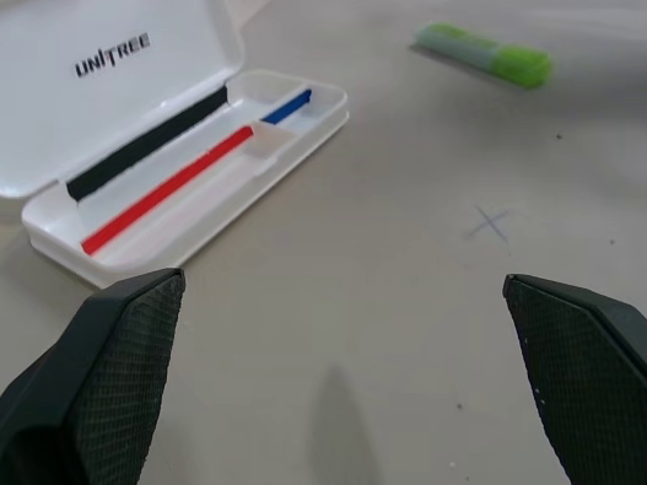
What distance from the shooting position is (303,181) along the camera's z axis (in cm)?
29.2

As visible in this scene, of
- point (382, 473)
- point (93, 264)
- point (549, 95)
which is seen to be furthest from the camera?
point (549, 95)

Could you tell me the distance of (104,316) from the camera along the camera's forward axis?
0.071 metres

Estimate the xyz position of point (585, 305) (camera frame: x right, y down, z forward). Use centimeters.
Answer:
(4.2, 1.0, 7.8)

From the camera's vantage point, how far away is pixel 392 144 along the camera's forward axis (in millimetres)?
313

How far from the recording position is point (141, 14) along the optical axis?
28.8 cm

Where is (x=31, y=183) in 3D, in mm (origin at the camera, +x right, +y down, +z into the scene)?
(-161, -33, 261)

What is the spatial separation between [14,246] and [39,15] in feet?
0.416

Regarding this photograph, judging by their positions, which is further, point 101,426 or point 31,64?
point 31,64

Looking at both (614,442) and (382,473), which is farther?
(382,473)

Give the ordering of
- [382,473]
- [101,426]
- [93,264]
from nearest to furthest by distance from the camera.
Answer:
[101,426] < [382,473] < [93,264]

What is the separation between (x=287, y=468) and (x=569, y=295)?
0.417ft

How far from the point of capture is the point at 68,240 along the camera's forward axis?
0.265 m

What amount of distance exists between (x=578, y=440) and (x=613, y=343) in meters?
0.018

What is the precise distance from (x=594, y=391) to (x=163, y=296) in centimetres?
7.5

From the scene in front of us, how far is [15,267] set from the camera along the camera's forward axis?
0.859 feet

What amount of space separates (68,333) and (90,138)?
248 mm

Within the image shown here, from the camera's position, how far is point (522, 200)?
0.261 metres

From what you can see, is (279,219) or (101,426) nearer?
(101,426)

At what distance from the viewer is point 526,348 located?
96 millimetres

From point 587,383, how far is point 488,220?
0.608 feet

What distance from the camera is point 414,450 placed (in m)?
0.172

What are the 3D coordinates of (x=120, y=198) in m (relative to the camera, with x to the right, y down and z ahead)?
(-0.124, -0.027, 0.293)
